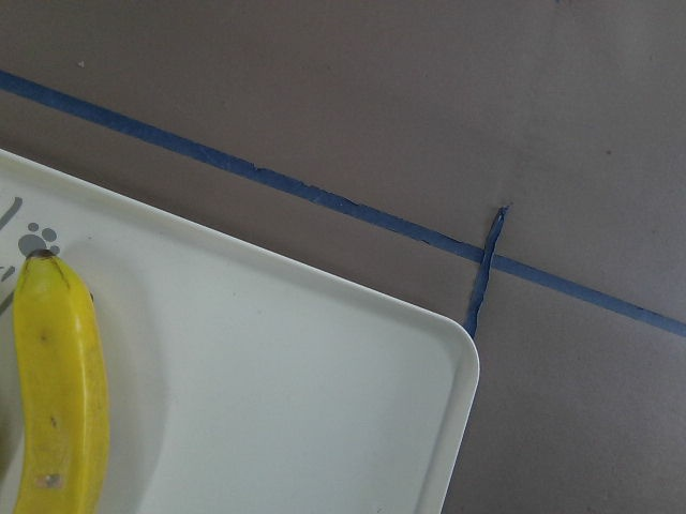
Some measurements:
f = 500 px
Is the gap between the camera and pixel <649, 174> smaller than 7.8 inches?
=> no
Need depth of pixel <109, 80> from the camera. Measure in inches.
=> 11.1 inches
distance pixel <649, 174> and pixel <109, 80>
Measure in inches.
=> 15.2 inches
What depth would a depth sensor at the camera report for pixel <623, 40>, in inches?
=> 15.3 inches
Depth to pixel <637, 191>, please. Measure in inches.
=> 15.1 inches
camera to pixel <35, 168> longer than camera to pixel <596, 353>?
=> no
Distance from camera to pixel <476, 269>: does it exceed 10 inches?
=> yes
